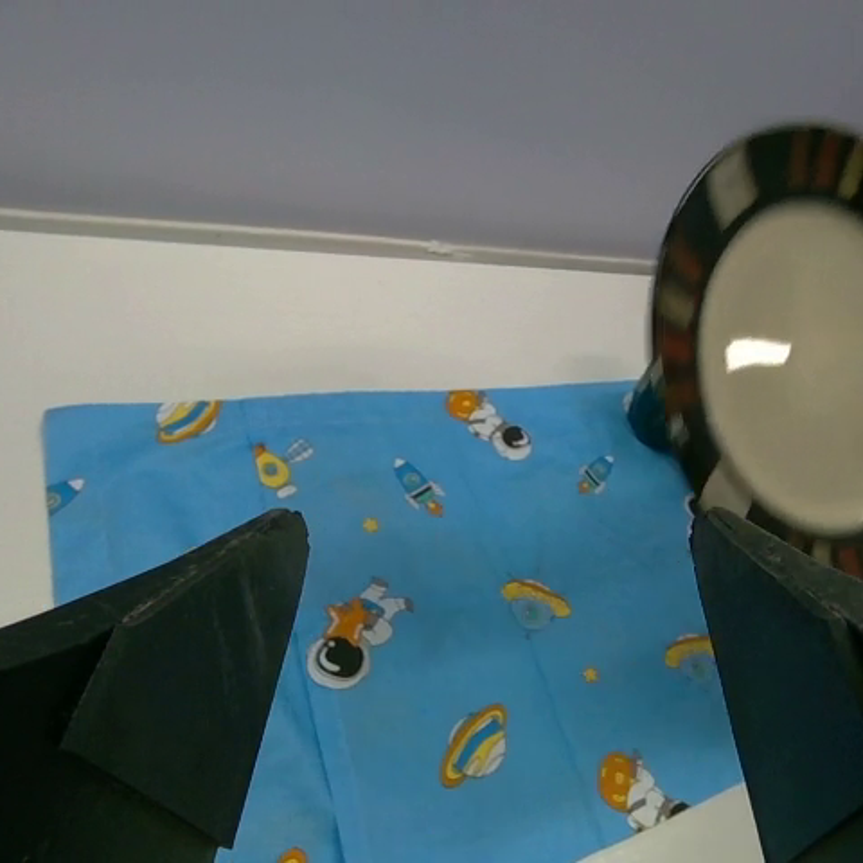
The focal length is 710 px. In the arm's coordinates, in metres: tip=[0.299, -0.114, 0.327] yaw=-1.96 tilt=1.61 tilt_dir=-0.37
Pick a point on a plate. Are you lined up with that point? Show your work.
Plate: at (822, 351)
Where the gripper would land, going straight down: (297, 838)
Offset right in the image: about 0.183 m
Offset up in the image: about 0.179 m
Image right, in the arm's axes = (cos(yaw), sin(yaw)) = (cos(-1.96), sin(-1.96)) = (-0.379, -0.925)
Image up, in the arm's axes = (-sin(yaw), cos(yaw)) = (0.925, -0.379)
Move = offset right * image right + offset up * image up = 0.183 * (-0.379, -0.925) + 0.179 * (0.925, -0.379) = (0.096, -0.237) m
Target = tip + move = (0.299, -0.114) + (0.096, -0.237) = (0.395, -0.351) m
Distance to move = sqrt(0.096^2 + (-0.237)^2) = 0.256 m
Lined up (within 0.02 m)? 0.256 >= 0.02, so no
